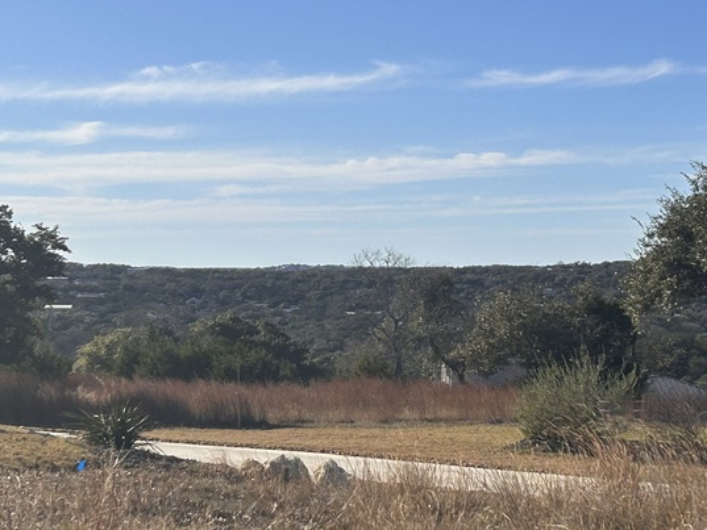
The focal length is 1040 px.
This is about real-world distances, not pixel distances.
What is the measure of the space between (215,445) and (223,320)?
103ft

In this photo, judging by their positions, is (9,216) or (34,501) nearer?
(34,501)

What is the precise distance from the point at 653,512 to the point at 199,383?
86.2 ft

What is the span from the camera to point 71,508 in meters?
9.02

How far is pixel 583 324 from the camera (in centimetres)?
3744

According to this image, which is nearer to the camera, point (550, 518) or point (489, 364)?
point (550, 518)

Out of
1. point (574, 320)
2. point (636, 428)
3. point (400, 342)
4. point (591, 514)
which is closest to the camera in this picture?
point (591, 514)

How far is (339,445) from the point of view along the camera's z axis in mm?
21716

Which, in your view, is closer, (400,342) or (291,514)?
(291,514)

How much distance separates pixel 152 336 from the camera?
46.2 m

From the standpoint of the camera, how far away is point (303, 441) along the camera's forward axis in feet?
76.0

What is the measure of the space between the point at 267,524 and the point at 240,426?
20913 millimetres

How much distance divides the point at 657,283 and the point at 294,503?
467 inches

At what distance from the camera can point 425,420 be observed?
104 feet

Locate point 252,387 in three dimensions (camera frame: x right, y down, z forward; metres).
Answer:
(-3.38, 4.08, 34.59)

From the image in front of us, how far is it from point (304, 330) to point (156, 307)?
14.0 metres

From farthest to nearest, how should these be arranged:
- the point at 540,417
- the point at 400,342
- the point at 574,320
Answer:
1. the point at 400,342
2. the point at 574,320
3. the point at 540,417

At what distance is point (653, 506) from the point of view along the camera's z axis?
858 cm

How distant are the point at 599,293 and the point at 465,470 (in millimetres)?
29748

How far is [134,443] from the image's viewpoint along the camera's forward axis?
16.4 metres

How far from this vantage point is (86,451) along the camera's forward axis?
1503 cm

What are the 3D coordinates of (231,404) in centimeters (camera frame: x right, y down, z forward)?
(-372, 424, 3152)

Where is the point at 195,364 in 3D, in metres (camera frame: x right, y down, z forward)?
(-6.17, 3.91, 40.55)
